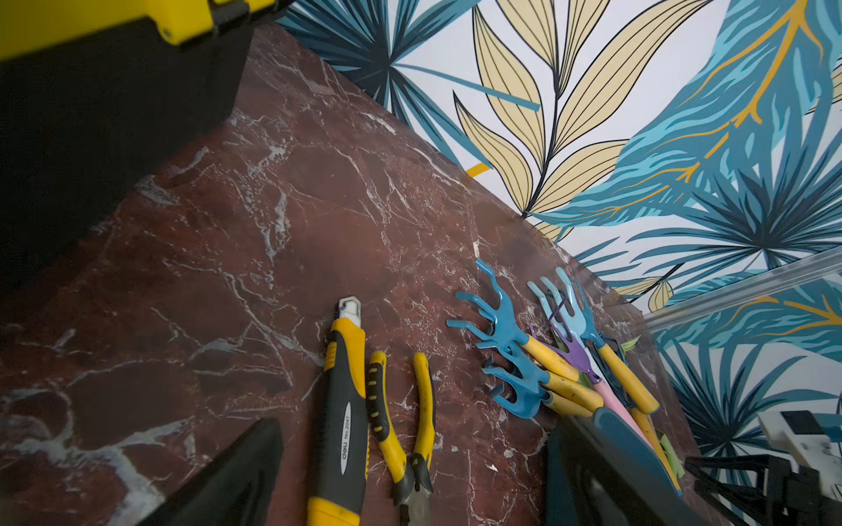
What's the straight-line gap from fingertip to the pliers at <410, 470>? Looks like 148 millimetres.
